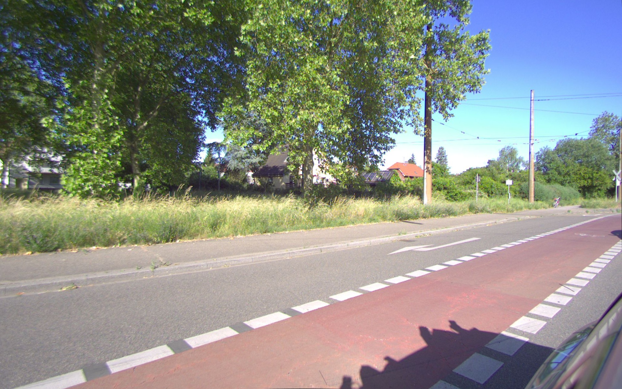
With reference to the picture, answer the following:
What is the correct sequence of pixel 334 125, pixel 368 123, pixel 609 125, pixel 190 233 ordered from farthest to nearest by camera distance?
pixel 609 125, pixel 368 123, pixel 334 125, pixel 190 233

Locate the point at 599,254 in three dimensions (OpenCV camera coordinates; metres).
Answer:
(7.08, 1.49, 7.78)

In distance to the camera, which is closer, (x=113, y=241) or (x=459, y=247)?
(x=113, y=241)

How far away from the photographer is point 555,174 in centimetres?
4901

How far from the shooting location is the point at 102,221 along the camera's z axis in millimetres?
8061

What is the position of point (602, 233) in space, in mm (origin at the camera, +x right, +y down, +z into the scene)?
(11009, 1520, 11964)

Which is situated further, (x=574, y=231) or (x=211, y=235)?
(x=574, y=231)

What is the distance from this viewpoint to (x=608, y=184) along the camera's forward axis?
189 feet

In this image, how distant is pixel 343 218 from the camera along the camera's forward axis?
12.6 m

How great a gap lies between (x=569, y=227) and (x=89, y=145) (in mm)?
19719

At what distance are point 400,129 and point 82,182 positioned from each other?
1349 centimetres

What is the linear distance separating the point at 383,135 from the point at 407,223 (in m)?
4.93

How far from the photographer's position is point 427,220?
14722mm

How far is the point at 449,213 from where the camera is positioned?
17.4 m

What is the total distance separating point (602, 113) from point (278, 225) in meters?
78.7

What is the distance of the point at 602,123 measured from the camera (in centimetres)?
6097

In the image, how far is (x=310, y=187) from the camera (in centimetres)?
1675

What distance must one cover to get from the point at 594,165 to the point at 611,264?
2277 inches

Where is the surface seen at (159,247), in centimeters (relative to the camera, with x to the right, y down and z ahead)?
(-351, 129, 765)

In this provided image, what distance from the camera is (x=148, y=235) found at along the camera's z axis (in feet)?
27.0

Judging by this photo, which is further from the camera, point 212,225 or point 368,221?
point 368,221

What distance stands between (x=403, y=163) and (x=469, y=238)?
7050cm

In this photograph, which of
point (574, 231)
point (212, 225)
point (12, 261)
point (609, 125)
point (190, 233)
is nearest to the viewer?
point (12, 261)
